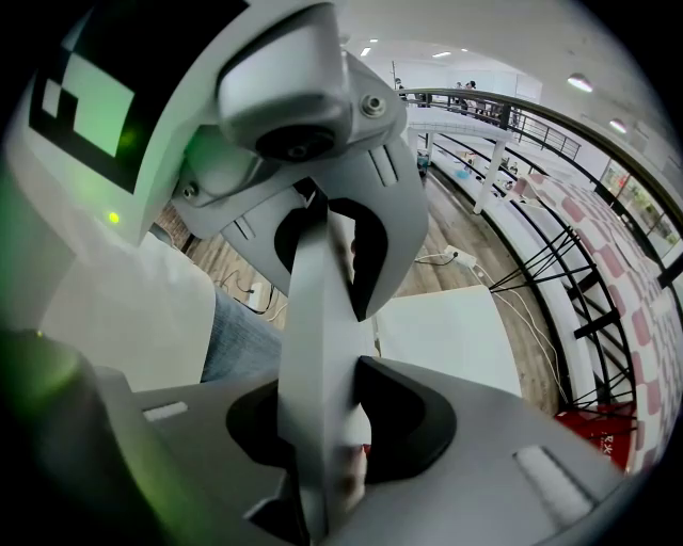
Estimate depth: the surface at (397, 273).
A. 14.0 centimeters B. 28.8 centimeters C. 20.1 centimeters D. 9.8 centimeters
D.
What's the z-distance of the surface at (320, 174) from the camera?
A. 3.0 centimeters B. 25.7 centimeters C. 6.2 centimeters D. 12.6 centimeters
C.
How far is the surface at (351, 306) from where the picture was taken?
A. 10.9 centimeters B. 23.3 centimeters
A.
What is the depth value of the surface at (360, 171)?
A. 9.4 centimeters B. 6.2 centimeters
B.
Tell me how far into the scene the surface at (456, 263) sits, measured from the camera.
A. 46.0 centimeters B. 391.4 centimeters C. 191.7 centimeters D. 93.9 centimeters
D.
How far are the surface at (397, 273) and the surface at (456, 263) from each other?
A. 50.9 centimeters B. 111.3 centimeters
B.
